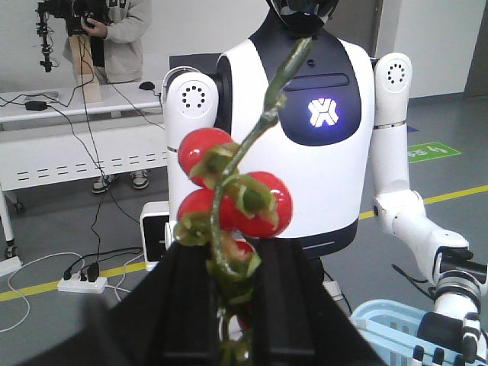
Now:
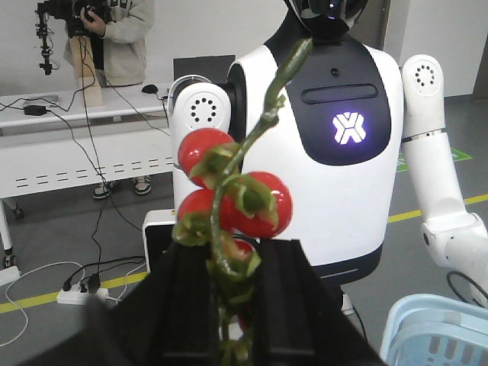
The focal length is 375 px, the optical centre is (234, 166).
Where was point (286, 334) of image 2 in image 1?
on the gripper
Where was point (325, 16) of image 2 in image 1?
[302, 12]
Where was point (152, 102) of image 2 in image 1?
[149, 98]
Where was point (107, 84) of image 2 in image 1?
[107, 81]
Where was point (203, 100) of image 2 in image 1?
[193, 87]
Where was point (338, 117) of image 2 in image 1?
[313, 102]
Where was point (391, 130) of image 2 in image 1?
[361, 115]
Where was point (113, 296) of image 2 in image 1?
[112, 285]
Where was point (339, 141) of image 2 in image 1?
[314, 124]
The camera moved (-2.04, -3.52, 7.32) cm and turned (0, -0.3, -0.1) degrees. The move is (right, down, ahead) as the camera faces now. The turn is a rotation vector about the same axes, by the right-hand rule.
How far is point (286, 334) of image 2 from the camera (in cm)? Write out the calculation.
Same point in image 1: it moves with the camera, so can't triangulate
Estimated depth: about 8.3 cm
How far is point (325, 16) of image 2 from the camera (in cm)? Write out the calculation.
Same point in image 1: (302, 12)
Lens distortion: small
Without the rotation = (302, 12) rotated by (0, 0.3, 0.1) degrees = (304, 12)
Shift in x = 304 - 325 = -21 px
Pixels from centre = 304 - 234 = 70 px
Depth = (focal length * move right - pixels from centre * move ahead) / shift = (375 * (-2.04) - 70 * 7.32) / (-21) = (-765 - 512.4) / (-21) = -1277.4 / (-21) = 60.8 cm
